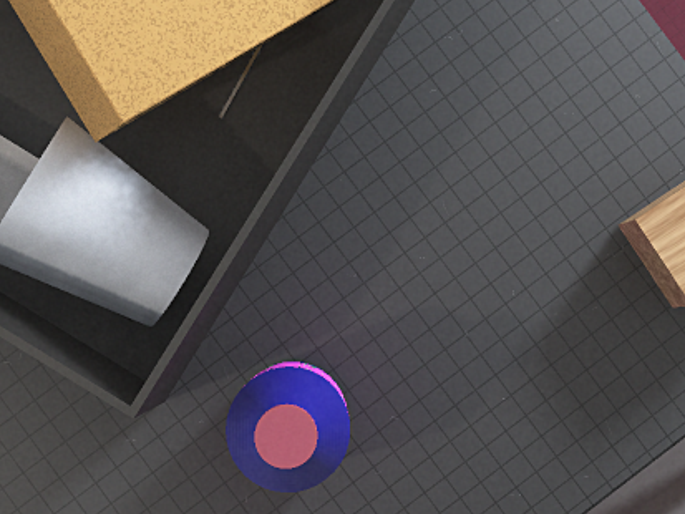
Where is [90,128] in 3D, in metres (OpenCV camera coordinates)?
(-0.131, -0.067, 0.921)

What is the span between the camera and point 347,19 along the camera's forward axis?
3.360 ft

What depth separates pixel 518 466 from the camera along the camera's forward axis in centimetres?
102.0

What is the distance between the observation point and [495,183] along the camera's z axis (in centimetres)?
102.5

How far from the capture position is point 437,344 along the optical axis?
1022 millimetres

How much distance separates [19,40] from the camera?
102.2cm

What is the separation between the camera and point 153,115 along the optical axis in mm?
1021

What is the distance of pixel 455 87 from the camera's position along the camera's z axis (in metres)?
1.027

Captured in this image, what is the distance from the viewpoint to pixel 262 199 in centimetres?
85.3

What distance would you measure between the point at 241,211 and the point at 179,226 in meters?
0.096

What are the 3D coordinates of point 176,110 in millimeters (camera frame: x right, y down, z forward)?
(-96, -85, 1021)

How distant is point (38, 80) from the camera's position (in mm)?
1021

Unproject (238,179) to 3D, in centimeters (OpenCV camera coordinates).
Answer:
(-6.0, -4.5, 102.0)
